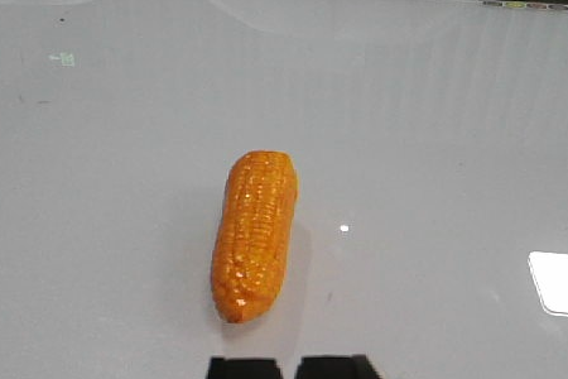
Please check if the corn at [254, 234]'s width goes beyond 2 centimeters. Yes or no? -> yes
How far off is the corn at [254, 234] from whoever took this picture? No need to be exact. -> ~13 inches
